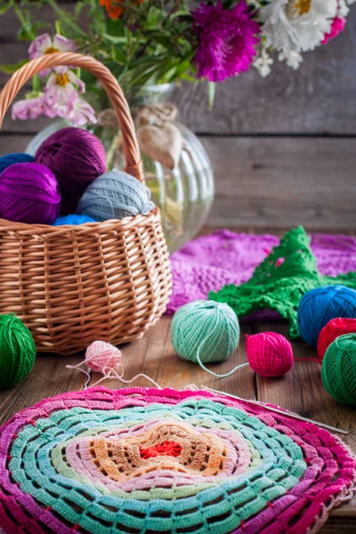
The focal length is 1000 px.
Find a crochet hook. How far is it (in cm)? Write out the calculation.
Position in the image: (279, 410)
Opposite edges: (201, 387), (349, 432)
Apparent span = √((349 - 201)² + (432 - 387)²) = 155 px
Actual span ≈ 13.0 cm
Distance = focal length × actual span / apparent span = 1000 × 13.0 / 155 = 83.9 cm
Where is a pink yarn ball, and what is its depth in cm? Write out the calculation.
Position in the image: (269, 353)
Opposite edges: (246, 338), (291, 368)
Apparent span = √((291 - 246)² + (368 - 338)²) = 54 px
Actual span ≈ 5.0 cm
Distance = focal length × actual span / apparent span = 1000 × 5.0 / 54 = 92.6 cm
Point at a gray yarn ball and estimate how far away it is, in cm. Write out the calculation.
Position in the image: (115, 198)
Opposite edges: (79, 201), (149, 193)
Apparent span = √((149 - 79)² + (201 - 193)²) = 70 px
Actual span ≈ 6.9 cm
Distance = focal length × actual span / apparent span = 1000 × 6.9 / 70 = 98.6 cm
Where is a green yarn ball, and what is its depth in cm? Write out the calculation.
Position in the image: (205, 331)
Opposite edges: (171, 334), (238, 329)
Apparent span = √((238 - 171)² + (334 - 329)²) = 67 px
Actual span ≈ 6.5 cm
Distance = focal length × actual span / apparent span = 1000 × 6.5 / 67 = 97.0 cm
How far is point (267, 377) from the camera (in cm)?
93.7
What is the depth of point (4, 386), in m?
0.906
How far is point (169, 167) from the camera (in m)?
1.169
